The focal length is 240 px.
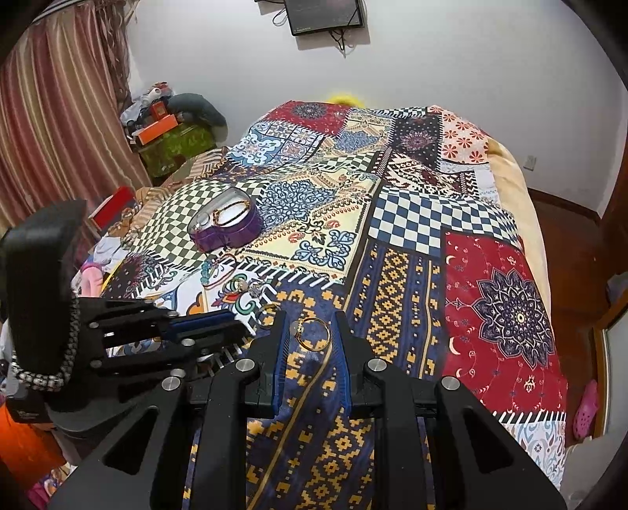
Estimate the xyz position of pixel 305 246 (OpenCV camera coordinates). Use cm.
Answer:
(0.0, -1.3, 23.9)

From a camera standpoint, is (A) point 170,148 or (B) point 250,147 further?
(A) point 170,148

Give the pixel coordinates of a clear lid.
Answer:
(226, 224)

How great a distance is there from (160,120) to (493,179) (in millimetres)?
1718

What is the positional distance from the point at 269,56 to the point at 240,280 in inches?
60.18

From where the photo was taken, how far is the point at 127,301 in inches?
5.93

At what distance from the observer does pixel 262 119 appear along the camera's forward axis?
648mm

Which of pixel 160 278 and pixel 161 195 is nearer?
pixel 160 278

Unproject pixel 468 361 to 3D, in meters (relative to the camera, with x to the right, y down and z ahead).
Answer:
(0.121, 0.076, 0.139)

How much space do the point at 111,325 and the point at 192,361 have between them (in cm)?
6.4

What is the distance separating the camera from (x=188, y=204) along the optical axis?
38.1 centimetres

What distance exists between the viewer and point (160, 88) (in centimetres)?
119.6

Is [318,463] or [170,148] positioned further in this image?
[170,148]

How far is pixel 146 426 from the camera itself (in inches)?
1.87

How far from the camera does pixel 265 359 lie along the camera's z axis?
0.08m

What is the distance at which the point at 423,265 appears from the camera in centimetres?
22.6

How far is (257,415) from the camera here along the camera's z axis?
65mm

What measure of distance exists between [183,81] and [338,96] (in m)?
1.21

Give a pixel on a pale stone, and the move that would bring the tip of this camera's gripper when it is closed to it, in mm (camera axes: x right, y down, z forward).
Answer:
(312,332), offset (3, 17, 44)

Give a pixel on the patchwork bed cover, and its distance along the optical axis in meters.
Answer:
(392, 298), 0.206 meters
